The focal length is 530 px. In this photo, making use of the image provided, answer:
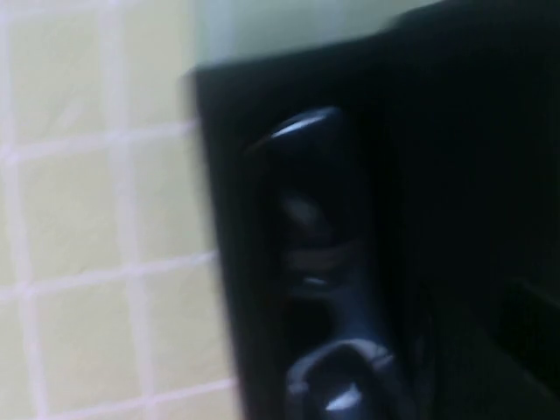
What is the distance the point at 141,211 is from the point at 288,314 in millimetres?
72

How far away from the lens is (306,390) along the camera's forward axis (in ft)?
0.683

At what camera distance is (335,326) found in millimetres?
207

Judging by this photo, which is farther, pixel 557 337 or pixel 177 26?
pixel 177 26

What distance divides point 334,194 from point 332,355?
0.063 m

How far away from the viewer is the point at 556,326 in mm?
99

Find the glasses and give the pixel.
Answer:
(319, 263)

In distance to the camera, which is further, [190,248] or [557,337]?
[190,248]

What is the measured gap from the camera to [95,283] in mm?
214

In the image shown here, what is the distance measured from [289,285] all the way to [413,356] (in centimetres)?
5.7

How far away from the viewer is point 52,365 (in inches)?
8.43

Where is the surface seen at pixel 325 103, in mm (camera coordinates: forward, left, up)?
(206, -18, 46)

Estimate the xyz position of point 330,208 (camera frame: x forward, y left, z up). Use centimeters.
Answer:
(20.5, -2.0, 0.5)

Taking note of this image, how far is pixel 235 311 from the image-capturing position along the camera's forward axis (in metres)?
0.214

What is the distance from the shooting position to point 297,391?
20.9cm

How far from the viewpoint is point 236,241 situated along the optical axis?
211mm

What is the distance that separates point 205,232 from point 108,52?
81 mm
